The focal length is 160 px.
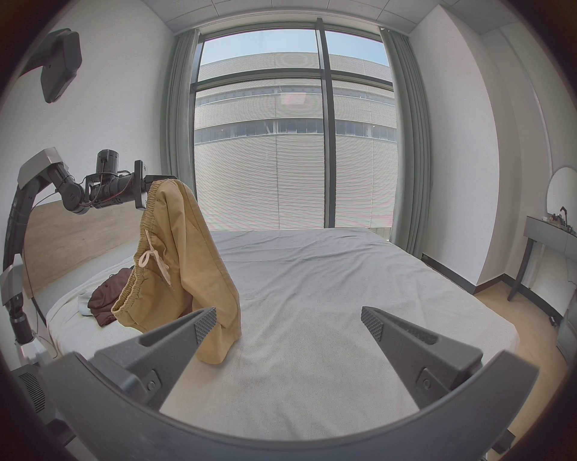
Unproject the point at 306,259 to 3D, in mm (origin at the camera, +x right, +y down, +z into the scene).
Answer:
(103, 158, 842)

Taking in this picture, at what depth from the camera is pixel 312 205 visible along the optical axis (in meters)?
1.592

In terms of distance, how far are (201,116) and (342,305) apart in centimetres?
204.7

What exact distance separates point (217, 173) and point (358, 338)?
5.593 feet

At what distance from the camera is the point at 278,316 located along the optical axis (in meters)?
0.451

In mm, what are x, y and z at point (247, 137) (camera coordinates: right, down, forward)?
(-408, -931, 1399)

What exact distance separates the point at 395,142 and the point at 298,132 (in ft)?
3.393

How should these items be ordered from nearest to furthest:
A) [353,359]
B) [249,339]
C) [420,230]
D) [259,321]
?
[353,359] < [249,339] < [259,321] < [420,230]

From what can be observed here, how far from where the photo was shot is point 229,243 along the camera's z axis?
43.63 inches

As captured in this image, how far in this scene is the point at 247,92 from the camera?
1271 mm

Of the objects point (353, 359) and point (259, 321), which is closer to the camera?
point (353, 359)

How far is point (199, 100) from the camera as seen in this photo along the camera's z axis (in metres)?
1.274

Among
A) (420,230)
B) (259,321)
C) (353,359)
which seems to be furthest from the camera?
(420,230)

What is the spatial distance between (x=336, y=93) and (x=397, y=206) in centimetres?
130.9

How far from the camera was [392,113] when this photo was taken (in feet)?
4.015

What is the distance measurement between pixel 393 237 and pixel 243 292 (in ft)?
5.055

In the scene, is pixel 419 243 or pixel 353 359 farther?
pixel 419 243

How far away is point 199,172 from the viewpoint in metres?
1.468

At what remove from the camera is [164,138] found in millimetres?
1197

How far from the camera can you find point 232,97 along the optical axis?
1.279 meters

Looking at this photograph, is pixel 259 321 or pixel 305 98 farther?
pixel 305 98

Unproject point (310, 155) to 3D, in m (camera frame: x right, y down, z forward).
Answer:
(0.222, -0.751, 1.463)

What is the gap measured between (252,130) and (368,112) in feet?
3.965
